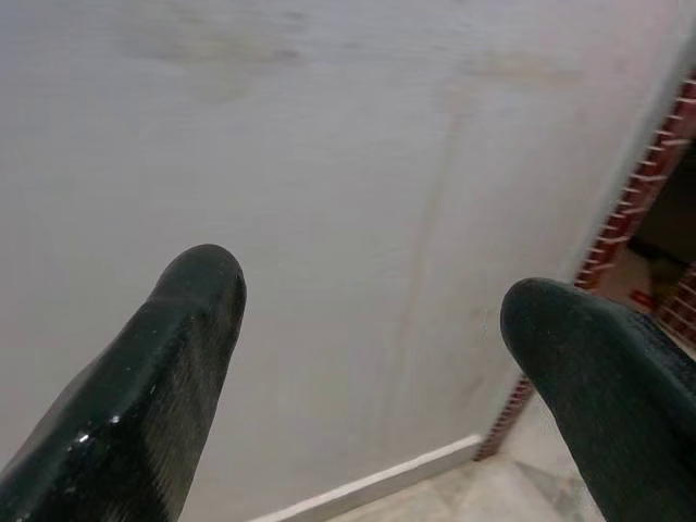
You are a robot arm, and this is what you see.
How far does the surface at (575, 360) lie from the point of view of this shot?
Roughly 7.9 centimeters
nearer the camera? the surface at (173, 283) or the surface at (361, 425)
The surface at (173, 283)
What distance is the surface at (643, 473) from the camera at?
Roughly 6.4 centimeters
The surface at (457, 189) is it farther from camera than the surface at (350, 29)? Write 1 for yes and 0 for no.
1
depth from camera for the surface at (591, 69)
Roughly 49.0 centimeters
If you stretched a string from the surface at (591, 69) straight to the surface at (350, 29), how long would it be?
Roughly 30.6 centimeters
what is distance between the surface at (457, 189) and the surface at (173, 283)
Roughly 45.2 centimeters
